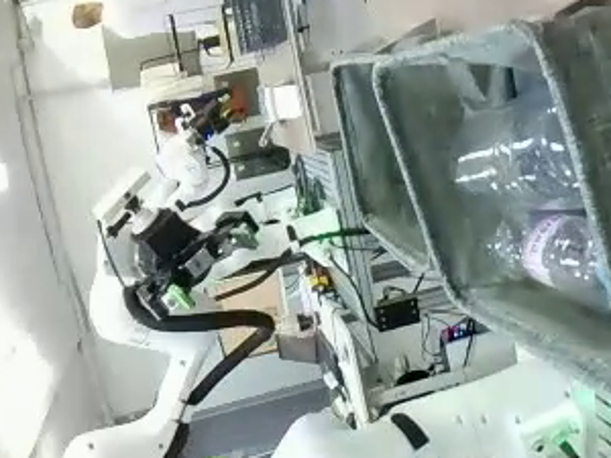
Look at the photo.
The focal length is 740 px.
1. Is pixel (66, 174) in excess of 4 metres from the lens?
yes
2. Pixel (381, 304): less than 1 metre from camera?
no
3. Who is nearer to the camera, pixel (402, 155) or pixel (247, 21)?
pixel (402, 155)
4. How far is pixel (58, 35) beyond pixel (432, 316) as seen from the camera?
3.13 metres
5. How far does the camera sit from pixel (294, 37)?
2.21 metres
